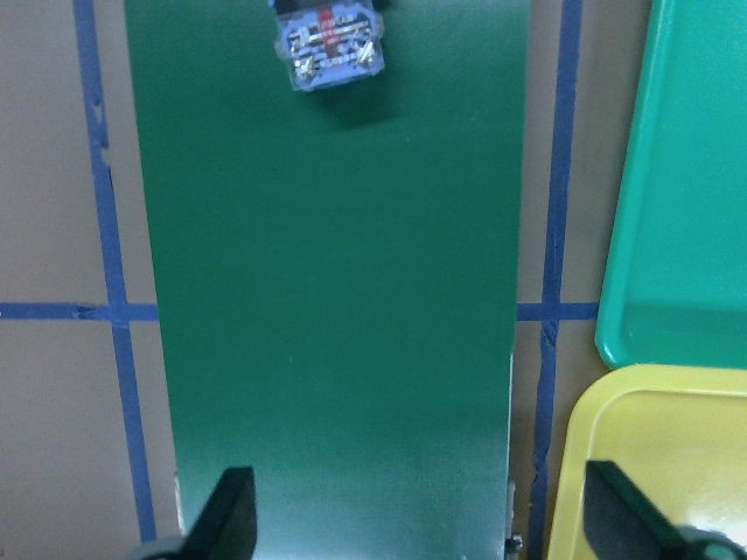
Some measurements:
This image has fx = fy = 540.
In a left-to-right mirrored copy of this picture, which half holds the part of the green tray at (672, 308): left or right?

Left.

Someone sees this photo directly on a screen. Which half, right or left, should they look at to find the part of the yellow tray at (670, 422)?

Right.

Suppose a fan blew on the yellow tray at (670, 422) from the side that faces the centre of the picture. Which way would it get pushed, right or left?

Right.

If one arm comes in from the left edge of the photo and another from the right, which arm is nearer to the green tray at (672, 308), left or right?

Right.

